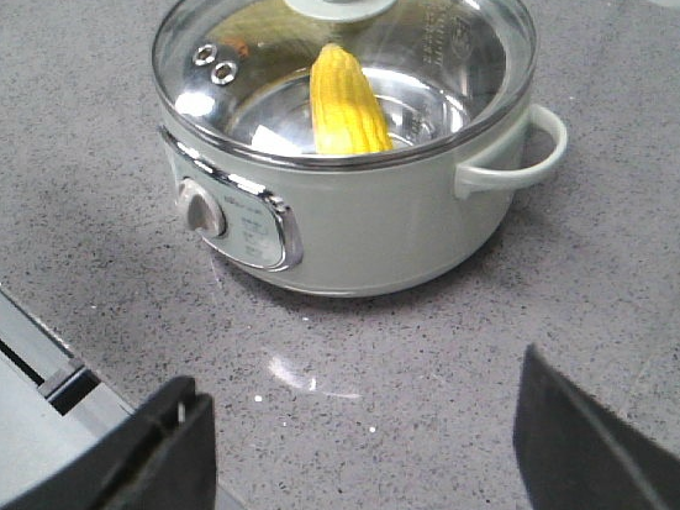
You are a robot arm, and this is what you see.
the depth at the spot at pixel (x=216, y=38)? -> 16.6 inches.
How far away does the spot at pixel (x=546, y=329) sit from the point where this was shot? -> 15.8 inches.
How far does the spot at pixel (x=196, y=429) lie from the point of view of this shot? -> 4.2 inches.
Does the camera see the spot at pixel (x=346, y=180) at a greater distance than the spot at pixel (x=359, y=69)? (yes/no) -> No.
